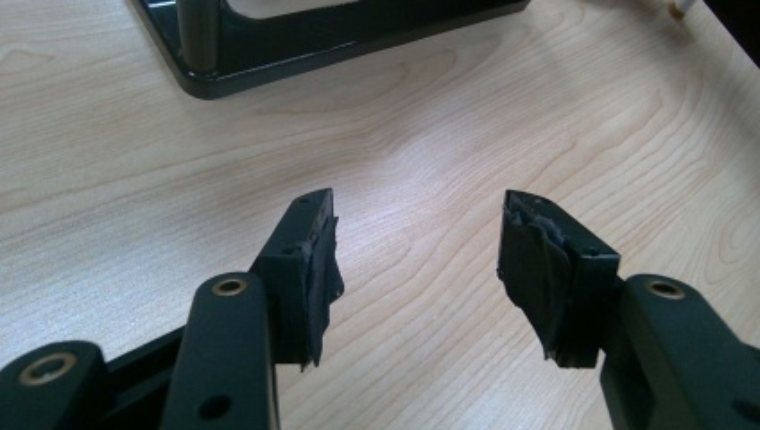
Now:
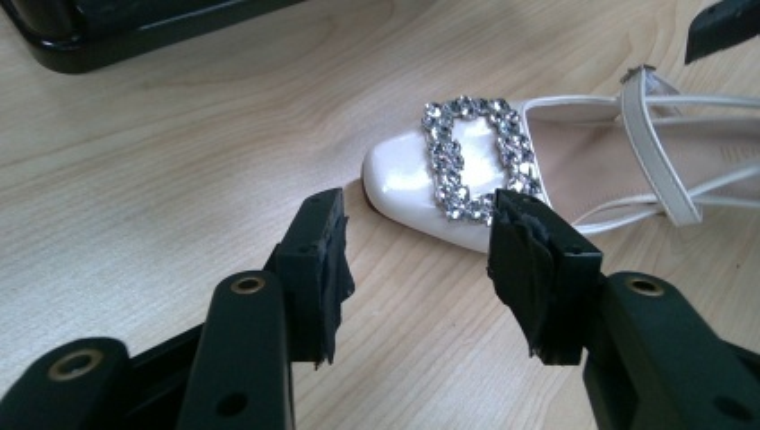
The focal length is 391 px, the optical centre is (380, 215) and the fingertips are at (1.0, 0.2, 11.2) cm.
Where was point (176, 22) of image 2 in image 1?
[288, 62]
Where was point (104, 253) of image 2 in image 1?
[210, 250]
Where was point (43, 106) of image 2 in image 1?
[184, 124]
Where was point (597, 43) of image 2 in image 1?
[631, 97]
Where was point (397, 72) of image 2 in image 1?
[457, 113]
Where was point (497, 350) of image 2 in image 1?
[537, 361]
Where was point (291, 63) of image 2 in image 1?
[372, 100]
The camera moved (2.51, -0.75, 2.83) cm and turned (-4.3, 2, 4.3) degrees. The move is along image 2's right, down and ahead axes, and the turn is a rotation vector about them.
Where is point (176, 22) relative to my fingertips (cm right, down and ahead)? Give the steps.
Same point in image 1: (288, 62)
Lens distortion: small
With the camera's turn undone = (288, 62) rotated by (4.3, -2, -4.3) degrees = (257, 34)
Disparity in x = 257 − 176 = 81 px
Pixels from centre = 257 − 380 = -123 px
Depth = (focal length × move right − pixels from centre × move ahead) ÷ disparity = (391 × 2.51 − (-123) × 2.83) ÷ 81 = (981.41 − (-348.09)) ÷ 81 = 1329.5 ÷ 81 = 16.4 cm
Right of the camera = (x − centre x) × depth ÷ focal length = (176 − 380) × 16.4 ÷ 391 = -8.6 cm
Down from the camera = (y − centre y) × depth ÷ focal length = (22 − 215) × 16.4 ÷ 391 = -8.1 cm
From the fingertips = (right, down, depth) − fingertips = (-8.6, -8.1, 16.4) − (1.0, 0.2, 11.2) = (-9.6, -8.3, 5.2) cm
Between the fingers? no
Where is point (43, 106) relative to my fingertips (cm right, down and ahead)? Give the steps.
Same point in image 1: (184, 124)
Lens distortion: small
With the camera's turn undone = (184, 124) rotated by (4.3, -2, -4.3) degrees = (155, 107)
Disparity in x = 155 − 43 = 112 px
Pixels from centre = 155 − 380 = -225 px
Depth = (focal length × move right − pixels from centre × move ahead) ÷ disparity = (391 × 2.51 − (-225) × 2.83) ÷ 112 = (981.41 − (-636.75)) ÷ 112 = 1618.16 ÷ 112 = 14.4 cm
Right of the camera = (x − centre x) × depth ÷ focal length = (43 − 380) × 14.4 ÷ 391 = -12.4 cm
Down from the camera = (y − centre y) × depth ÷ focal length = (106 − 215) × 14.4 ÷ 391 = -4.0 cm
From the fingertips = (right, down, depth) − fingertips = (-12.4, -4.0, 14.4) − (1.0, 0.2, 11.2) = (-13.4, -4.2, 3.2) cm
Between the fingers? no
